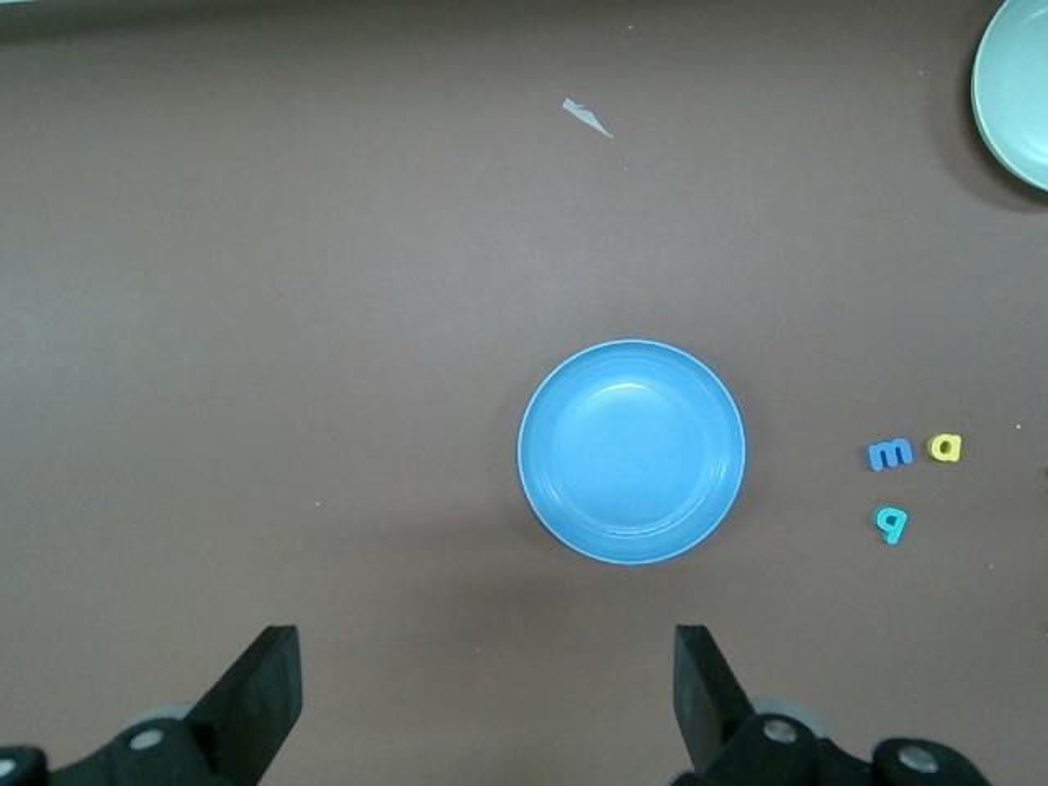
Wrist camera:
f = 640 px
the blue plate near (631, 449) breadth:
7.7 inches
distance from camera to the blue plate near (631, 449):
22.4 inches
